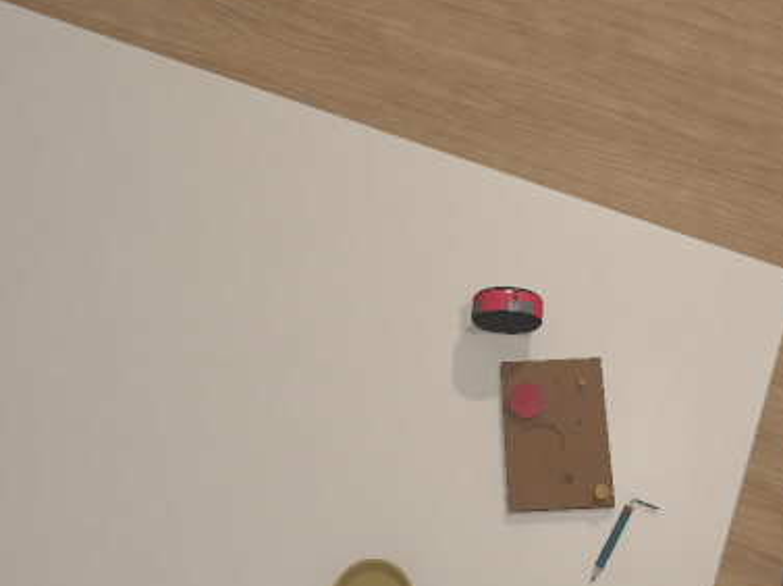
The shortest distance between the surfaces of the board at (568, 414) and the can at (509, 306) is 0.035 m.
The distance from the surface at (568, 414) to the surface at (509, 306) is 0.150 m.
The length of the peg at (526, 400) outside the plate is 0.010 m.
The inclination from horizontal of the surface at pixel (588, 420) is 1 degree.
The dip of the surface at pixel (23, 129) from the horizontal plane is 0 degrees.
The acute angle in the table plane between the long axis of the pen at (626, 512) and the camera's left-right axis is 58 degrees.
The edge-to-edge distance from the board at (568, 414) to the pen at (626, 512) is 0.010 m.
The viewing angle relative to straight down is 20 degrees.
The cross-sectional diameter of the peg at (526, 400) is 0.042 m.
